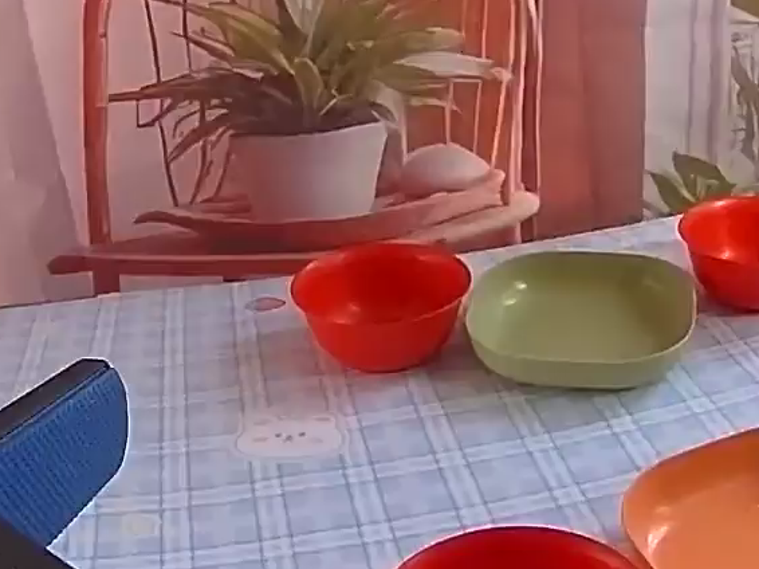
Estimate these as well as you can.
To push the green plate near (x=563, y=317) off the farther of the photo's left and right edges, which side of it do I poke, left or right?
Right.

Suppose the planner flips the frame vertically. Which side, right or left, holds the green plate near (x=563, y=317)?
Right.

